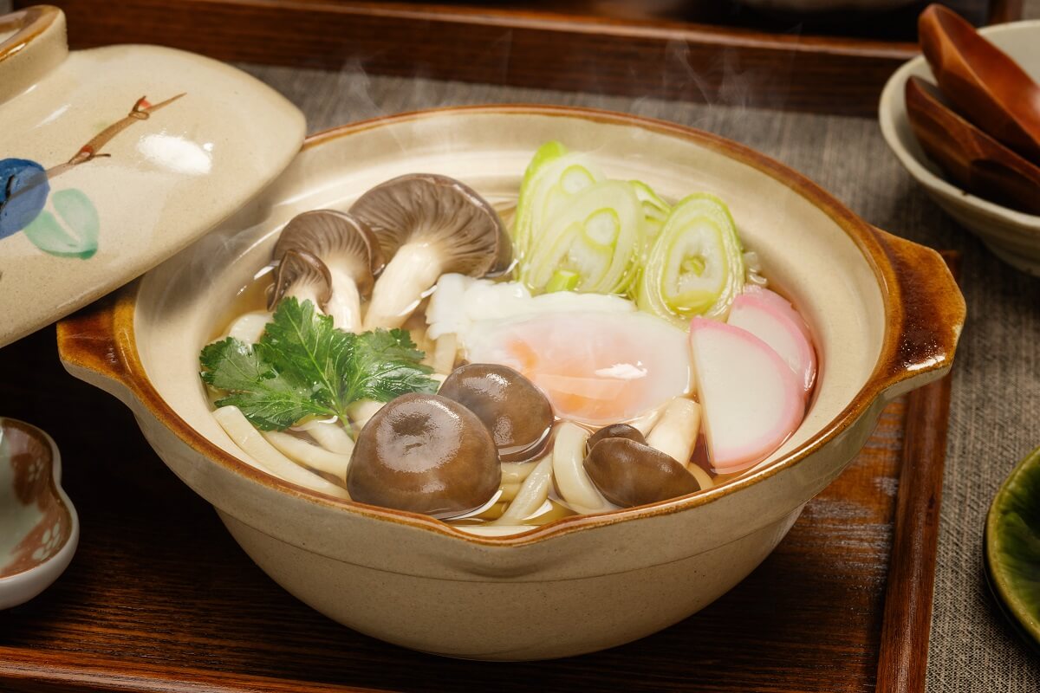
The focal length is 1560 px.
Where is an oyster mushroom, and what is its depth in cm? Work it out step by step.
Position in the image: (427, 240)
Edge pixels: (365, 315), (482, 198)
Apparent size = sqrt((482 - 365)^2 + (315 - 198)^2) = 165 px
Actual size ≈ 4.6 cm
Depth = focal length * actual size / apparent size = 1560 * 4.6 / 165 = 43.5 cm
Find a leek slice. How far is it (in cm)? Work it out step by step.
Position in the image: (692, 263)
Edge pixels: (672, 321), (717, 197)
Apparent size = sqrt((717 - 672)^2 + (321 - 197)^2) = 132 px
Actual size ≈ 3.6 cm
Depth = focal length * actual size / apparent size = 1560 * 3.6 / 132 = 42.5 cm
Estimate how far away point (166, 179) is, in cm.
39.8
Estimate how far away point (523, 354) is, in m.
0.41
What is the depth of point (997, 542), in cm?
41.5
